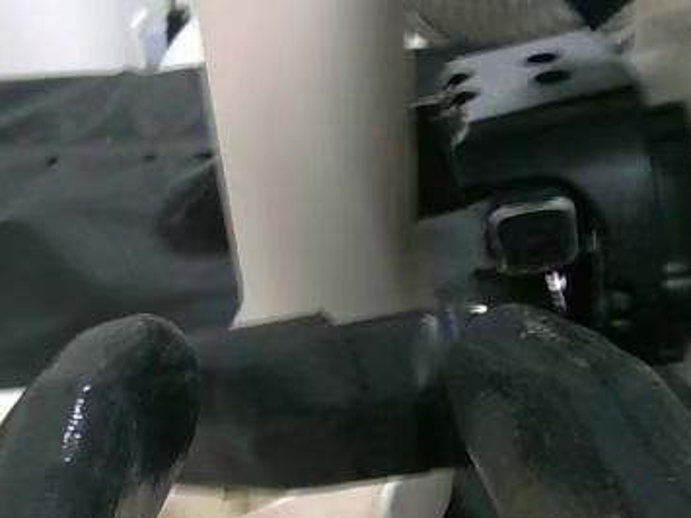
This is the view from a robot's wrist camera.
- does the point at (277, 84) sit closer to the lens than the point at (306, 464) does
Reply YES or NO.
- NO
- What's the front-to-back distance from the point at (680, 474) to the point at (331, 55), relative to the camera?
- 0.081 metres
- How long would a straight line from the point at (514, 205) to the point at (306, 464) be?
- 0.054 metres
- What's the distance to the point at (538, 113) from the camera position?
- 0.130 metres
